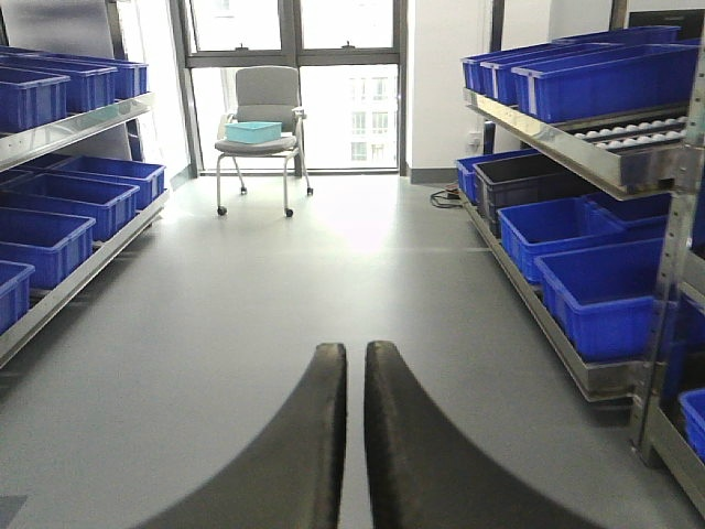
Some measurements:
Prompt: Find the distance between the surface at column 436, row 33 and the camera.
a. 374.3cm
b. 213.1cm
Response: a. 374.3cm

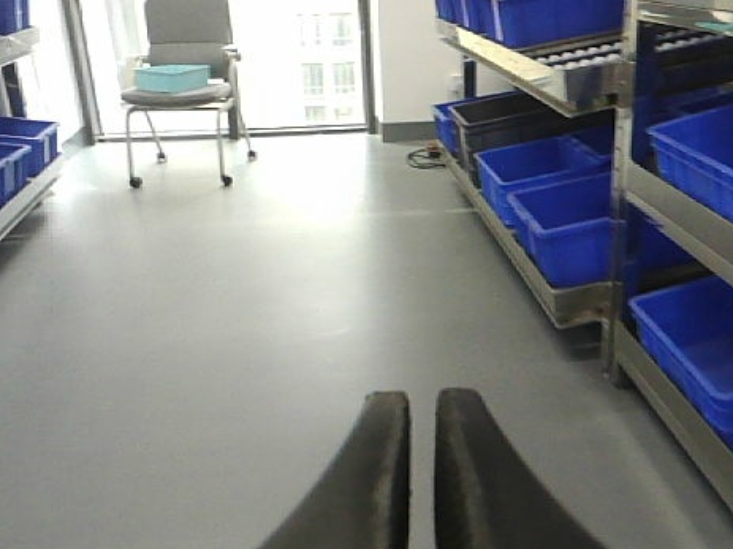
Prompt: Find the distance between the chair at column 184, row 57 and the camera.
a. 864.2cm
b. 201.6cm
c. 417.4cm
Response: c. 417.4cm

